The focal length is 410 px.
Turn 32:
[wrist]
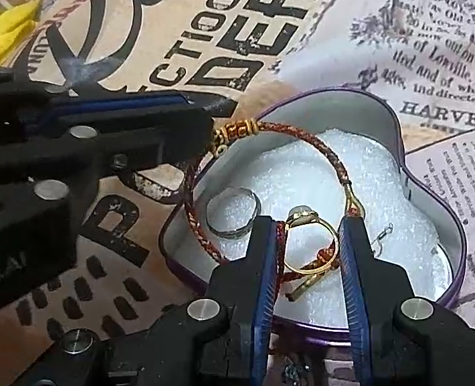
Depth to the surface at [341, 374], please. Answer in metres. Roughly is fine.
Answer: Roughly 0.13 meters
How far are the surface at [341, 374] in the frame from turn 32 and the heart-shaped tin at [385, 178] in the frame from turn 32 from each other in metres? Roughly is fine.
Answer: Roughly 0.07 meters
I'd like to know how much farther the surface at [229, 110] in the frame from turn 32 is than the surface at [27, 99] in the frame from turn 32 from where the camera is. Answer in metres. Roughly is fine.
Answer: Roughly 0.08 meters
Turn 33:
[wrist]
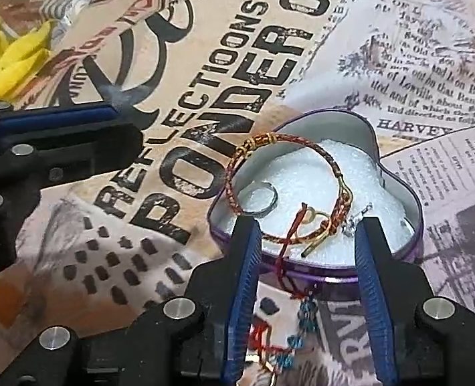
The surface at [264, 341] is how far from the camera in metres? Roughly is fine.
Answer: Roughly 0.19 meters
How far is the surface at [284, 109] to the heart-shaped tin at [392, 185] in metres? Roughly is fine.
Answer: Roughly 0.09 meters
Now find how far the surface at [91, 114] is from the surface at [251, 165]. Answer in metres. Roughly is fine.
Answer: Roughly 0.10 meters
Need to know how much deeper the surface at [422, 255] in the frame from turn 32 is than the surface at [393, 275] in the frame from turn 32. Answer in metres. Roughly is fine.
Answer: Roughly 0.04 meters
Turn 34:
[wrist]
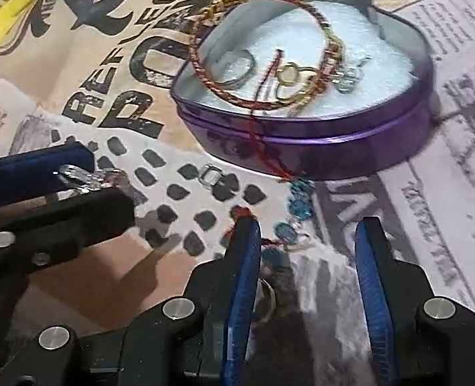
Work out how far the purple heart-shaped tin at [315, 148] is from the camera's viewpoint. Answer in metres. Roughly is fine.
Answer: Roughly 0.14 meters
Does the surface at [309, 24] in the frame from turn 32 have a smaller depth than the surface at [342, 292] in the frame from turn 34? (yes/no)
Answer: No
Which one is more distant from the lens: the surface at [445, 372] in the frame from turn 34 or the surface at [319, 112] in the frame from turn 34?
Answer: The surface at [319, 112] in the frame from turn 34
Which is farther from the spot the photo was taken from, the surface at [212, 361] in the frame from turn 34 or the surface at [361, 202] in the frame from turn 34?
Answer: The surface at [361, 202] in the frame from turn 34
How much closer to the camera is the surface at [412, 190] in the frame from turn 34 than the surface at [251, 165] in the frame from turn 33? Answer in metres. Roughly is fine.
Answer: 0.09 meters
